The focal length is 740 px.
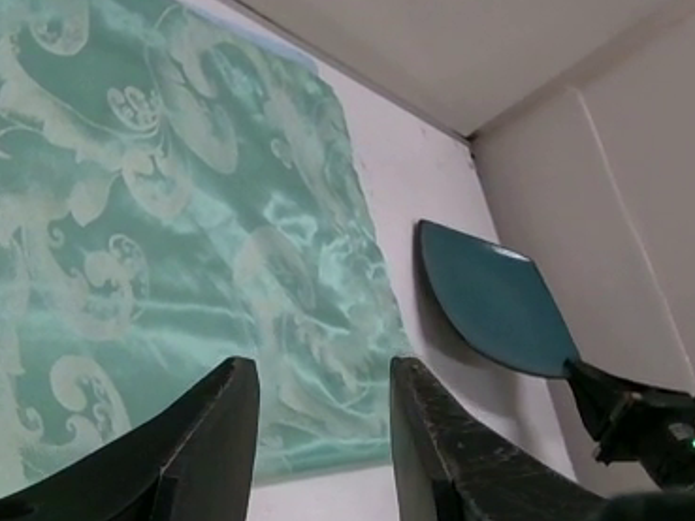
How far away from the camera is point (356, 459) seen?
1.679ft

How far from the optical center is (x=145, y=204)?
18.56 inches

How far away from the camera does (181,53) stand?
560mm

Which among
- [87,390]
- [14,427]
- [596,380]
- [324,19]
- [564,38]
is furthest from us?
[564,38]

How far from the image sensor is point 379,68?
87.1 centimetres

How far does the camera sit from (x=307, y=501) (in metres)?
0.473

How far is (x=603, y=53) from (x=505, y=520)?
96.3cm

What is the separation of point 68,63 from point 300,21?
349mm

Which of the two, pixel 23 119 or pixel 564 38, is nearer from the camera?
pixel 23 119

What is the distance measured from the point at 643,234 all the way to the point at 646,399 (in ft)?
0.899

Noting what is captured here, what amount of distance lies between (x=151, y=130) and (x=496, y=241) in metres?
0.530

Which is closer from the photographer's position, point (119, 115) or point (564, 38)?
point (119, 115)

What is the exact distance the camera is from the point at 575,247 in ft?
2.995

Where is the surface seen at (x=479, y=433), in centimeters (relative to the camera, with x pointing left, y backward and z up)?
(-1.8, -9.9, -2.3)

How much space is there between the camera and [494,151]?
1.015 metres

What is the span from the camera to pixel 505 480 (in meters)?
0.082

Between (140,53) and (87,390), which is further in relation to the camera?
(140,53)

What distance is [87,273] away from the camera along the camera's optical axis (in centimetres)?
41.3

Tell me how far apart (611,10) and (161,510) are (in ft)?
3.031

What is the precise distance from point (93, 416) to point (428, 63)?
0.638 metres

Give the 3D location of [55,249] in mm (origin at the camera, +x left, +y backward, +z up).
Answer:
(160, -404, 6)

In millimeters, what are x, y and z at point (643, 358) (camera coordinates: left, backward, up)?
(-337, -832, -112)

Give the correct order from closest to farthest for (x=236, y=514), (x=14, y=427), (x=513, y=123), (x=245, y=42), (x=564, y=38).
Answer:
(x=236, y=514) → (x=14, y=427) → (x=245, y=42) → (x=564, y=38) → (x=513, y=123)
